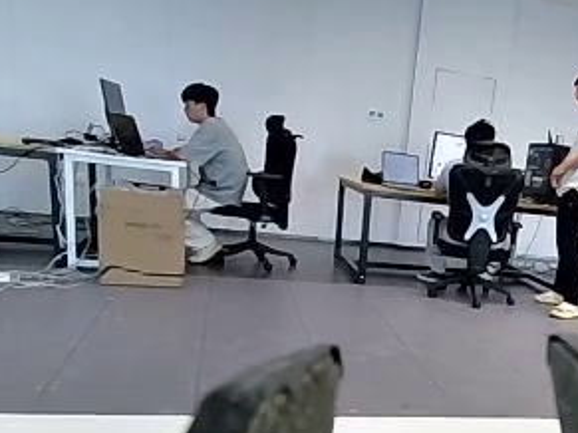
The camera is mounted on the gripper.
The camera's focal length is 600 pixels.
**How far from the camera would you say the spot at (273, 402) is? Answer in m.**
Its depth is about 0.071 m.

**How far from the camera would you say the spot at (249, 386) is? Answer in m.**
Its depth is about 0.073 m.

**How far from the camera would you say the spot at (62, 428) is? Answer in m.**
Its depth is about 0.464 m.

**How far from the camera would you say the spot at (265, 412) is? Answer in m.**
Its depth is about 0.069 m.

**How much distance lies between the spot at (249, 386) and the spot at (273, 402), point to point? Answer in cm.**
approx 0.4 cm

